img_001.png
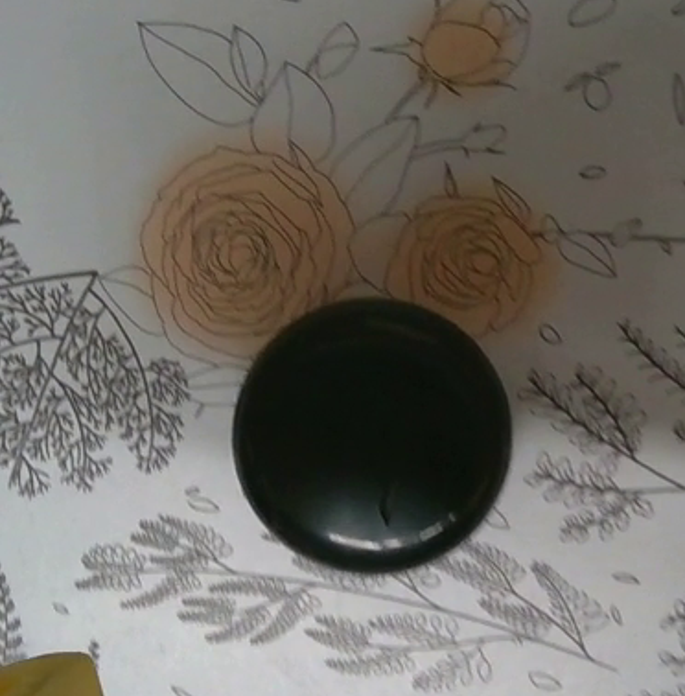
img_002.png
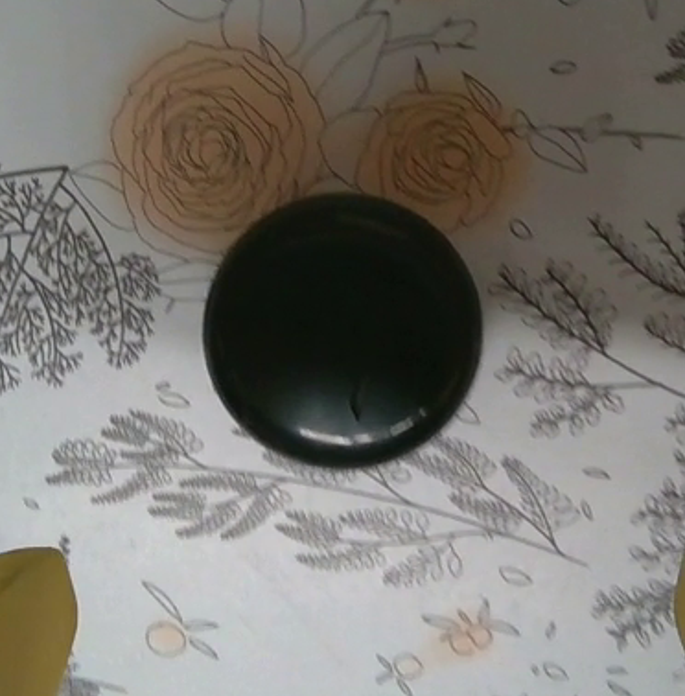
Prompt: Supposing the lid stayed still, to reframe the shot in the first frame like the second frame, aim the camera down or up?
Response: down

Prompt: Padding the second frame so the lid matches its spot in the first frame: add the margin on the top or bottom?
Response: top

